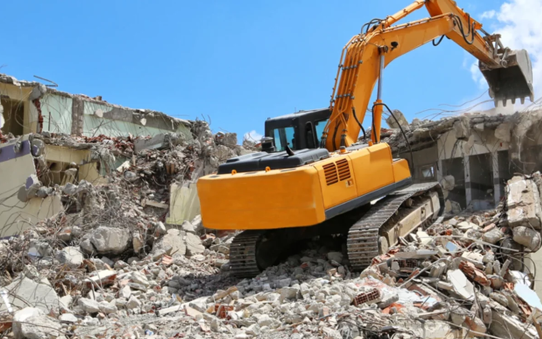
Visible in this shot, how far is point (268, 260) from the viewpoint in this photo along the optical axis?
1004 centimetres

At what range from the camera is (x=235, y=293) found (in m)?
8.09

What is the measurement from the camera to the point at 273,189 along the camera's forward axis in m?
8.53

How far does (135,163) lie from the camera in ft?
55.1

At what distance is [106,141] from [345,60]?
9.37 m

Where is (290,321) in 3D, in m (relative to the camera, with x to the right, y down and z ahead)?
(0.20, 1.53, 6.85)

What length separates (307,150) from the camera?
9102 mm

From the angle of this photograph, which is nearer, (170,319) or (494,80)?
(170,319)

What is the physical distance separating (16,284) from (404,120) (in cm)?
1032

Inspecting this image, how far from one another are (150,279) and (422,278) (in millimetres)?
3870

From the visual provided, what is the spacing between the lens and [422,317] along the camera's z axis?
6828 mm

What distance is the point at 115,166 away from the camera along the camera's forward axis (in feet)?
56.4

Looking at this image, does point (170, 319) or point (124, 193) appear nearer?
point (170, 319)

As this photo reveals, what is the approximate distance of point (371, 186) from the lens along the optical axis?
372 inches

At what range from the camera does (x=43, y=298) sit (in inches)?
320

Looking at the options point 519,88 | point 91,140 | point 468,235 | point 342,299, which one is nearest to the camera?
point 342,299

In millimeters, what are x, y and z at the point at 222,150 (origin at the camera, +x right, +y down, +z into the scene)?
(-1185, -459, 16519)

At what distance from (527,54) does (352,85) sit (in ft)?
16.8

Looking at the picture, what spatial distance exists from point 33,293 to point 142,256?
3.14 metres

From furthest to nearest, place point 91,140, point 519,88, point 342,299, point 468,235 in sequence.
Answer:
point 91,140 > point 519,88 > point 468,235 > point 342,299

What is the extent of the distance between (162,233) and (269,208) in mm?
3564

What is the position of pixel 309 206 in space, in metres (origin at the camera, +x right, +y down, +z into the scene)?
(0.47, 0.45, 8.35)
